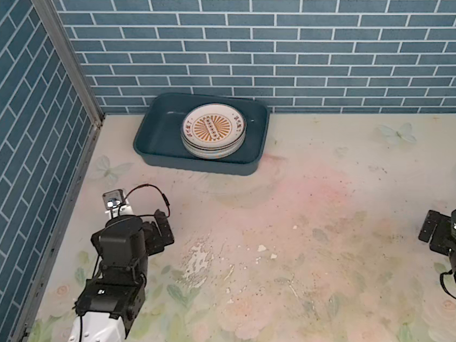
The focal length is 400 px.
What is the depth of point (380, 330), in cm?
83.7
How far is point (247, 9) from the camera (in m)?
1.013
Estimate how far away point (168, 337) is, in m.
0.829
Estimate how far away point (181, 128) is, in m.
1.129
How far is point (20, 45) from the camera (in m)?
0.919
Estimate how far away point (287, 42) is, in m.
1.083
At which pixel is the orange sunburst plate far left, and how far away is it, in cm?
(211, 131), 113.0 cm
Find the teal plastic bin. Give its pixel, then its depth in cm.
(160, 147), 116.3 cm
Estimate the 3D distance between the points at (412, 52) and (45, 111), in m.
0.980
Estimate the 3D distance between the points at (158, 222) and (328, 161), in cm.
52.9
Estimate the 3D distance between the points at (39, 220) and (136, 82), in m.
0.466
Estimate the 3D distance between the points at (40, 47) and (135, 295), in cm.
72.5
